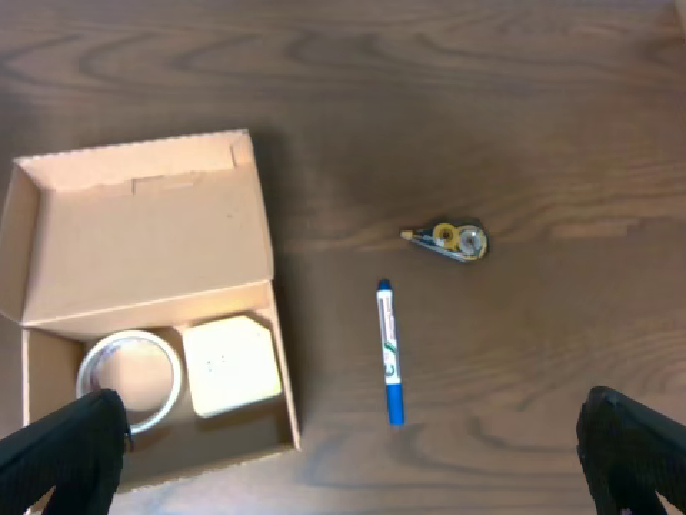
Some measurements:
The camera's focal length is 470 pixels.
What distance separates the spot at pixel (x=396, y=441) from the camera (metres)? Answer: 0.448 m.
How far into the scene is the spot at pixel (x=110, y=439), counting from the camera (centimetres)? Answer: 9.1 cm.
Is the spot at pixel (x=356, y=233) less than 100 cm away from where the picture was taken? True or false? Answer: True.
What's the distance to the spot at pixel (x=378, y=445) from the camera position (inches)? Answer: 17.6 in.
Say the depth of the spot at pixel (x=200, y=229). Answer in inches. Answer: 16.0 in.
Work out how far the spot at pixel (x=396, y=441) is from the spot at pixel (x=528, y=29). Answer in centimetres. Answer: 54.5 cm.
